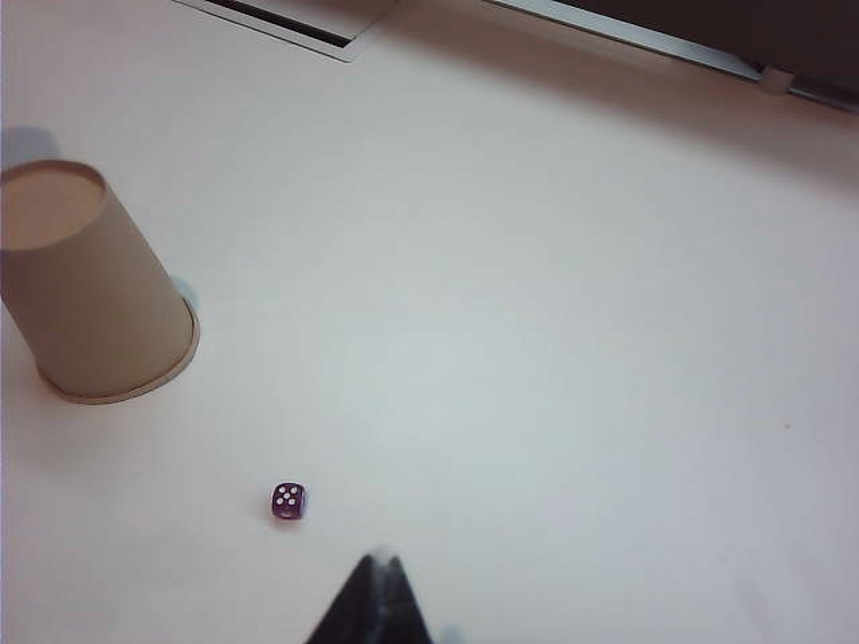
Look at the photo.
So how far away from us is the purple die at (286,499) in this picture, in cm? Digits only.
25.9
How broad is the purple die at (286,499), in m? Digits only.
0.014
